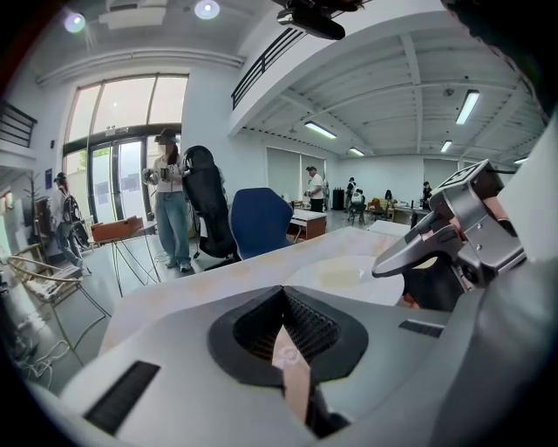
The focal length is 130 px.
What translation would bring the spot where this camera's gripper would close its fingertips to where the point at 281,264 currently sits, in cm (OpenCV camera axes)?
(-0.6, 2.6, 12.7)

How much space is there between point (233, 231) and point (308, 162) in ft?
16.031

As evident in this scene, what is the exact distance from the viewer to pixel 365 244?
1.000 ft

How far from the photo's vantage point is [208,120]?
2574 millimetres

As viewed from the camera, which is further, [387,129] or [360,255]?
[387,129]

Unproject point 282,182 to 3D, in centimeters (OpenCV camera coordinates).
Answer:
(8.8, -134.1, 432.8)

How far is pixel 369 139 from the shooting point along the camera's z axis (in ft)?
11.278

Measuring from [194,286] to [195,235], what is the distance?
269.2 centimetres

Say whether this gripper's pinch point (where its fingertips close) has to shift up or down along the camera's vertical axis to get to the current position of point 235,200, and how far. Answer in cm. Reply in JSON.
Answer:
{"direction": "up", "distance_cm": 18.9}

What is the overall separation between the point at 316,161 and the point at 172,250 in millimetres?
5361

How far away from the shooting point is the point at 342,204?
5.381 m

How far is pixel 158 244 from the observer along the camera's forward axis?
6.352 feet

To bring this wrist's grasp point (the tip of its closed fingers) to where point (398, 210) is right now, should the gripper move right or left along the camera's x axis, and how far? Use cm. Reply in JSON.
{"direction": "right", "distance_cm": 261.8}

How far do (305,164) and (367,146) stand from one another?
2.437 meters

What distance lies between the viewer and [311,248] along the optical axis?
0.298m

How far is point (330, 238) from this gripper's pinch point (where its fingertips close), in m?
0.273

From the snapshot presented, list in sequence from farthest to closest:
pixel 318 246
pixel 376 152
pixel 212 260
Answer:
pixel 376 152 > pixel 212 260 > pixel 318 246

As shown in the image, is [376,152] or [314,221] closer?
[314,221]

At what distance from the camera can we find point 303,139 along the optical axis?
13.347ft

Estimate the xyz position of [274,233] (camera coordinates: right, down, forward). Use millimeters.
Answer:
(-42, 75, 891)

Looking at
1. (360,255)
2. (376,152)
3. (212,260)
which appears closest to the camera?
(360,255)

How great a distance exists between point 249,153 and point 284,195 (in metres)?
1.587

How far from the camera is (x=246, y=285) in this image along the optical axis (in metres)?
0.184

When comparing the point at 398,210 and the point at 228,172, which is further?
the point at 228,172

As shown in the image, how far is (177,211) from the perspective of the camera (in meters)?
1.134

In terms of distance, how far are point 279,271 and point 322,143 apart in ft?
17.582

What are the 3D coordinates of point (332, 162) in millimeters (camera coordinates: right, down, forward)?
(2239, -2559, 5128)
